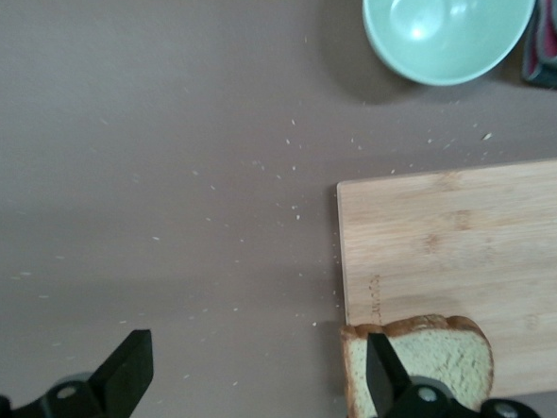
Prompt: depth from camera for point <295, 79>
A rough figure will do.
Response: The estimated depth of point <295, 79> from the camera is 31 centimeters.

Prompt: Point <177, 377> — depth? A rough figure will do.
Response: The camera sees point <177, 377> at a depth of 37 centimeters.

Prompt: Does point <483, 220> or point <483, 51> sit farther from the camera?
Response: From the camera's viewpoint, the farther of point <483, 220> and point <483, 51> is point <483, 220>.

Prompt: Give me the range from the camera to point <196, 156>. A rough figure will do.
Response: The distance from the camera to point <196, 156> is 32 centimeters.

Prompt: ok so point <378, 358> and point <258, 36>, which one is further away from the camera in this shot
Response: Seen from the camera, of point <378, 358> and point <258, 36> the further one is point <258, 36>.

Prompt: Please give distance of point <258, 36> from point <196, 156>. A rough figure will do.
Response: A string stretched from point <258, 36> to point <196, 156> would measure 11 centimeters.

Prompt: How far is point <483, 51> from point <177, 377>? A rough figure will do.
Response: The distance from point <483, 51> to point <177, 377> is 40 centimeters.

